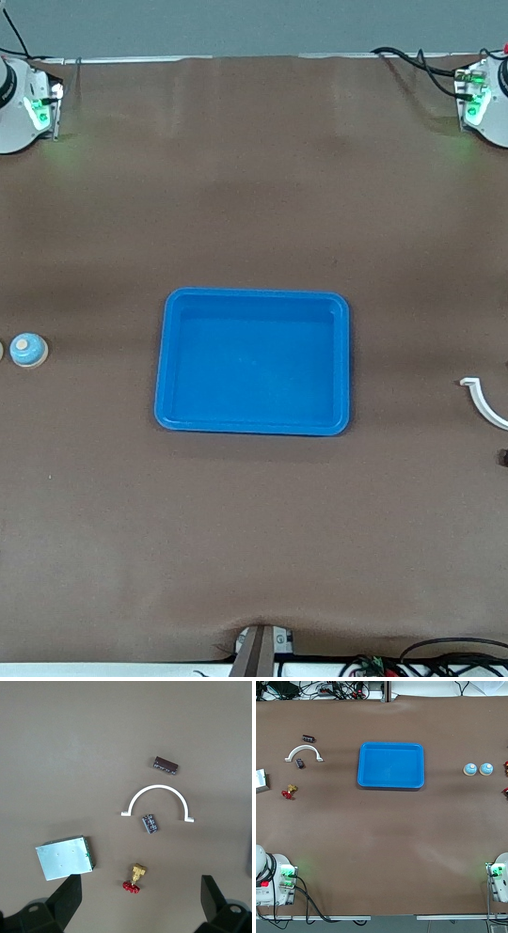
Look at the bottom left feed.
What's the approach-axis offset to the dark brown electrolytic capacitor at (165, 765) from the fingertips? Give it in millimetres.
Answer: Looks like 377 millimetres.
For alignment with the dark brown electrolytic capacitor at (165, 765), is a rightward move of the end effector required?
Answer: yes
